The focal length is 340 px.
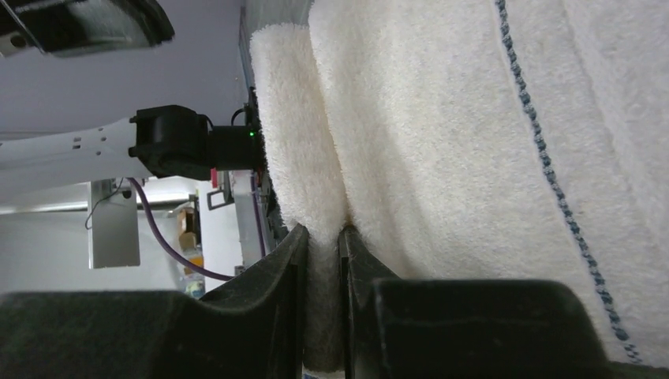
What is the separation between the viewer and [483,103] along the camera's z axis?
0.093 m

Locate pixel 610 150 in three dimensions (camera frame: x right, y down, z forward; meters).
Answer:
(0.053, -0.007, 0.067)

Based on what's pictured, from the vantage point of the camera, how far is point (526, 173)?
0.083 m

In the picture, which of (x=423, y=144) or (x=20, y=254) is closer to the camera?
(x=423, y=144)

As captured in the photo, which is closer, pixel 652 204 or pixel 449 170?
pixel 652 204

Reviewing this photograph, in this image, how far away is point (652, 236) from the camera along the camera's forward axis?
63mm

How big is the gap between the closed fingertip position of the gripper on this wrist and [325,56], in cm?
7.7

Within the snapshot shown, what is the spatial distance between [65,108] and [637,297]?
0.864m

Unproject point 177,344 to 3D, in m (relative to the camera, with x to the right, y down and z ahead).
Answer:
(-0.017, 0.016, 0.034)

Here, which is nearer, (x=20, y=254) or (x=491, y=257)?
(x=491, y=257)

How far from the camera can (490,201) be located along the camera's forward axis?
9.3cm

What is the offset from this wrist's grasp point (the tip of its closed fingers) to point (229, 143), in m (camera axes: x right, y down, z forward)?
(-0.141, -0.078, 0.304)

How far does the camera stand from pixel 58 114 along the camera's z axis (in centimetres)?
67.1

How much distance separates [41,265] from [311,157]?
386.3 cm

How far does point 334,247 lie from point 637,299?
0.088 m

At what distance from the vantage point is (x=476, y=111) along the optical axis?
0.096 m

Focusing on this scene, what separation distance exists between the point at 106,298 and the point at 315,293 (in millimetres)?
99

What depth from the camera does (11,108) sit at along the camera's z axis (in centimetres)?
63.6

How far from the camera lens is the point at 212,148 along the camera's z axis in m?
0.446

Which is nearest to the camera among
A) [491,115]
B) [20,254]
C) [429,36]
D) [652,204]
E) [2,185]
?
[652,204]

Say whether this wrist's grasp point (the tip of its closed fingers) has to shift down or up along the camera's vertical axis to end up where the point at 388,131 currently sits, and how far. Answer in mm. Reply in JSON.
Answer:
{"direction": "up", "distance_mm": 41}

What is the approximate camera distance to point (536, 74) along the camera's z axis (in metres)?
0.078

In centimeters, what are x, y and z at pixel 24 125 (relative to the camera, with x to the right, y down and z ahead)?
(-62.5, -12.3, 67.0)

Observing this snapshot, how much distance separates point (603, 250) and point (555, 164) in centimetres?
2.0

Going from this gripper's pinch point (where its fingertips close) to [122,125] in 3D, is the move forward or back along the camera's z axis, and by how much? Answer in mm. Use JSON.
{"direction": "forward", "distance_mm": 263}

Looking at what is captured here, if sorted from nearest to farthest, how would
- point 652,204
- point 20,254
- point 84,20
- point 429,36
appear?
point 652,204 → point 429,36 → point 84,20 → point 20,254

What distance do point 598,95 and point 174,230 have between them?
3790mm
